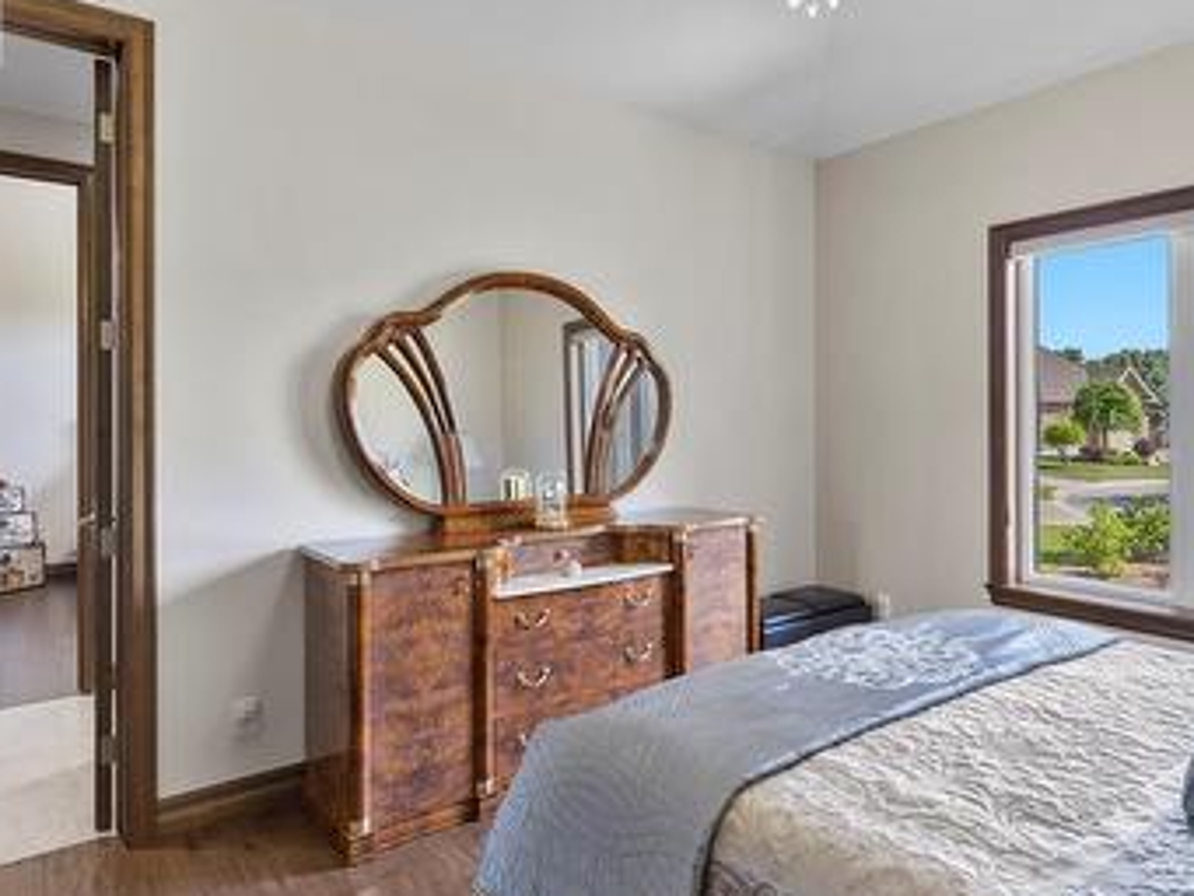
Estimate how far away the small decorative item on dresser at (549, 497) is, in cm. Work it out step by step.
Edges: (550, 473), (551, 529)
Real size ≈ 21.1 cm
Size in the image = √((551 − 550)² + (529 − 473)²) = 56 px
Focal length ≈ 850 px
Distance from the camera = focal length × real size / size in the image = 850 × 21.1 / 56 = 320.3 cm
